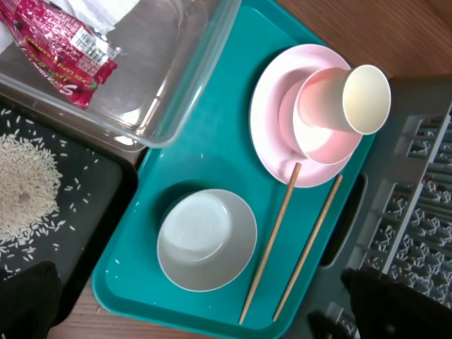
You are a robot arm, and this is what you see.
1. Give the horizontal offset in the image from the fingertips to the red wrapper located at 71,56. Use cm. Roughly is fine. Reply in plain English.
12 centimetres to the left to line up with the red wrapper located at 71,56.
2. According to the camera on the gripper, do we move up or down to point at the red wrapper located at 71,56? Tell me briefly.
Direction: up.
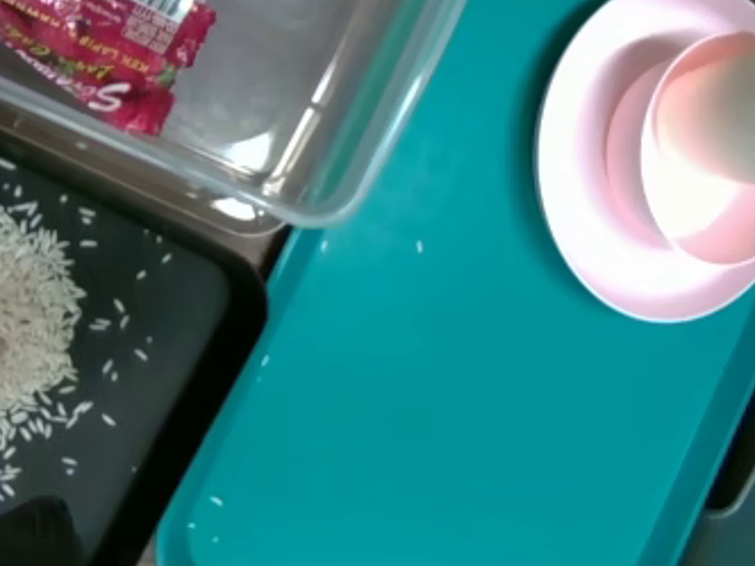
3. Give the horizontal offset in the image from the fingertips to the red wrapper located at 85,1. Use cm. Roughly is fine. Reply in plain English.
12 centimetres to the left to line up with the red wrapper located at 85,1.
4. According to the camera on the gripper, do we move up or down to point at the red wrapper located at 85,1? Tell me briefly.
Direction: up.
